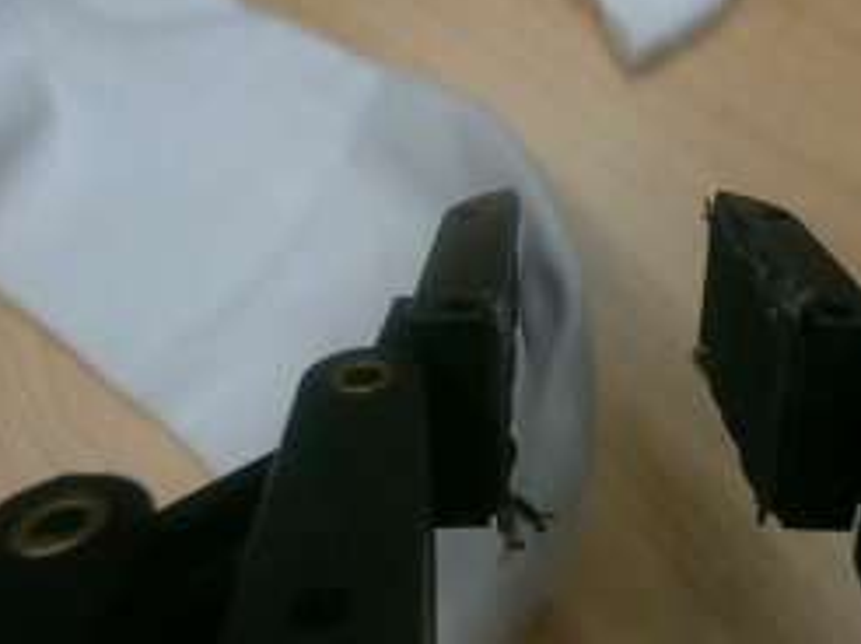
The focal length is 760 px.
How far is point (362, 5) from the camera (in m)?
0.180
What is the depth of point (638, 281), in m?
0.149
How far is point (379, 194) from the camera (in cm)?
15.6
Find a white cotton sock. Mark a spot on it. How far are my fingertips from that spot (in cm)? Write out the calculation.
Where the fingertips would meet: at (598, 267), depth ≈ 11.2 cm
White cotton sock: at (176, 169), depth ≈ 15.9 cm
Ahead = object depth - fingertip depth = 15.9 - 11.2 = 4.7 cm
Right of the fingertips ≈ -8.4 cm
Down from the fingertips ≈ -1.8 cm
Total distance = √(ahead² + right² + down²) = √(4.7² + (-8.4)² + (-1.8)²) = 9.8 cm
